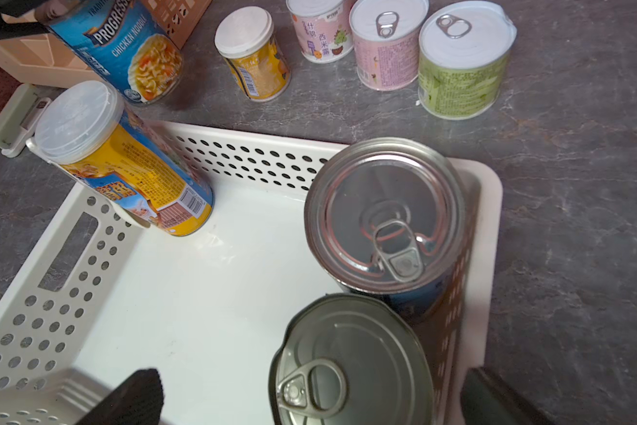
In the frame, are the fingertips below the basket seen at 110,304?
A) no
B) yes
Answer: B
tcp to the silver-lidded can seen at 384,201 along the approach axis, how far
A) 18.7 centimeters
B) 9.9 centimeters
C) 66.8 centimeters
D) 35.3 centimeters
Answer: B
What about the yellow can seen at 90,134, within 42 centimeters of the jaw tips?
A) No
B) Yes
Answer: B
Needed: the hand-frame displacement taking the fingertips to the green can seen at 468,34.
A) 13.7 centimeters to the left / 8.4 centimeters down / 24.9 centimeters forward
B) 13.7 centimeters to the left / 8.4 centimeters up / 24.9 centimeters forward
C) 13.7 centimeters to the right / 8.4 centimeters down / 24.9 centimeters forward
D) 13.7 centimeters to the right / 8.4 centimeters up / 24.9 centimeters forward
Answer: D
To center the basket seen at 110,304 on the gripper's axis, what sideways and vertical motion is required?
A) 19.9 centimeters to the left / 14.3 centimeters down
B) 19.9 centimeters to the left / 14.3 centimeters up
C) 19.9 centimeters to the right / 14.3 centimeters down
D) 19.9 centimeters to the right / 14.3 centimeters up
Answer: A
